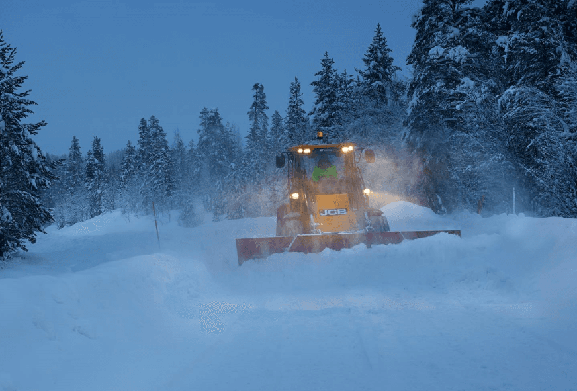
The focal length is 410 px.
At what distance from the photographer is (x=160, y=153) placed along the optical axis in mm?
48938

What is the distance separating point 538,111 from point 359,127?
21295 millimetres

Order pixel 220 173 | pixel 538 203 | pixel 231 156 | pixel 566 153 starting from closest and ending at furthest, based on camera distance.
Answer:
pixel 566 153 → pixel 538 203 → pixel 220 173 → pixel 231 156

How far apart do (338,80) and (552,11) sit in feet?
62.6

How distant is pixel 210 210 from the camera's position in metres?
68.6

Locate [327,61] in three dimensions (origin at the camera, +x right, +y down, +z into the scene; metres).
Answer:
(3.12, -10.64, 32.69)

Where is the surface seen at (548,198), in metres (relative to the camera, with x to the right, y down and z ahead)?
(9.34, 0.12, 14.80)

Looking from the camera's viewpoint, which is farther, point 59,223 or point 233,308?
point 59,223

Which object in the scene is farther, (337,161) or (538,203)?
(538,203)

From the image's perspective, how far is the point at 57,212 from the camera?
7169 centimetres

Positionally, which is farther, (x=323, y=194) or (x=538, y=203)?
(x=538, y=203)

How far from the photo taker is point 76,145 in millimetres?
69938

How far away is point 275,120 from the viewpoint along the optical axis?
196 feet

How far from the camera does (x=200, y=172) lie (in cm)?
5962

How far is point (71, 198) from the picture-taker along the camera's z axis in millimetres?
66188

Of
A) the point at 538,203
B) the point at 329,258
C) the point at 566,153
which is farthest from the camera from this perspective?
the point at 538,203

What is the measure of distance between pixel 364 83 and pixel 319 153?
82.2 feet

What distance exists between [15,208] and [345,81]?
32216mm

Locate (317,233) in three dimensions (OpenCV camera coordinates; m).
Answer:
(0.68, 0.89, 9.56)

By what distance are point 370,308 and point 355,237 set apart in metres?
3.33

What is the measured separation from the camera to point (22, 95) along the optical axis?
14.9m

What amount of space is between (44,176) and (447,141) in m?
19.0

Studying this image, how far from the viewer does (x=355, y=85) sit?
3962 centimetres
